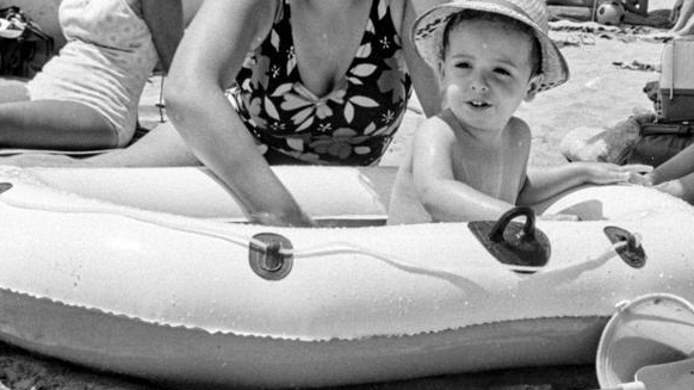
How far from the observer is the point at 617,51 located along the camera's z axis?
10.8 metres

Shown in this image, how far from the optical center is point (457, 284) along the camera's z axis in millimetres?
2906

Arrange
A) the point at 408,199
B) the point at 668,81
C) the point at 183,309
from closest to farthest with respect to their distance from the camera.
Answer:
the point at 183,309 → the point at 408,199 → the point at 668,81

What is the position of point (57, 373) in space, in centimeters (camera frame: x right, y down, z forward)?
(-71, 44, 311)

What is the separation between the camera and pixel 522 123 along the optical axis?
3.55m

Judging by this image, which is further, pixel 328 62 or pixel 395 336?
pixel 328 62

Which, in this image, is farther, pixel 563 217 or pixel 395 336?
pixel 563 217

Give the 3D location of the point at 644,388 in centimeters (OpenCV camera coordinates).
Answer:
(71, 46, 291)

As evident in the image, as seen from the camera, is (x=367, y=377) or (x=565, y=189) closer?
(x=367, y=377)

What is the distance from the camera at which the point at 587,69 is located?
367 inches

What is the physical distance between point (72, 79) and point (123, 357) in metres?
2.95

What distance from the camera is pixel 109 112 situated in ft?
18.4

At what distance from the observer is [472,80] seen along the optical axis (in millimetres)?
3267

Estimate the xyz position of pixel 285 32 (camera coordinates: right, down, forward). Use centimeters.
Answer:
(-18, -47, 364)

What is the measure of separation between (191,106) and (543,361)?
3.70 ft

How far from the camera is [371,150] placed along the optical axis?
404 cm

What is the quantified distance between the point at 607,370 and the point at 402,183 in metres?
0.81

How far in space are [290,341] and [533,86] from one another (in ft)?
3.63

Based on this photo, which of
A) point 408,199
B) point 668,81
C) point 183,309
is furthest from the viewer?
point 668,81

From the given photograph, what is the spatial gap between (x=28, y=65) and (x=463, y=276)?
19.7 ft

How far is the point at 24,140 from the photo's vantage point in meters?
5.66

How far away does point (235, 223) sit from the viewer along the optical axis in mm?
3250

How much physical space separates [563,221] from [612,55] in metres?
7.57
